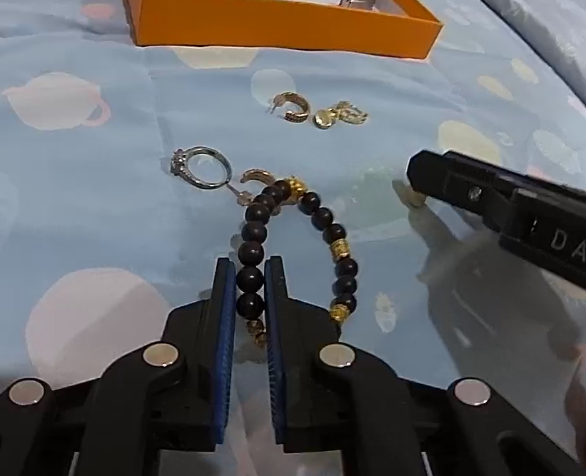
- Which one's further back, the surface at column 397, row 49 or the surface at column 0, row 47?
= surface at column 397, row 49
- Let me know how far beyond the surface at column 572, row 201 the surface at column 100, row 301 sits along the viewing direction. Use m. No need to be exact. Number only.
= 0.02
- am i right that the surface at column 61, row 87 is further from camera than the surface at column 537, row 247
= Yes.
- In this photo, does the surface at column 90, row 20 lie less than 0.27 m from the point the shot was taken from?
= Yes.
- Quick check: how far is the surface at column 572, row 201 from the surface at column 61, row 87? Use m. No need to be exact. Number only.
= 0.20
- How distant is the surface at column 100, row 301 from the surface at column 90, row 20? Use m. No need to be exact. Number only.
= 0.16
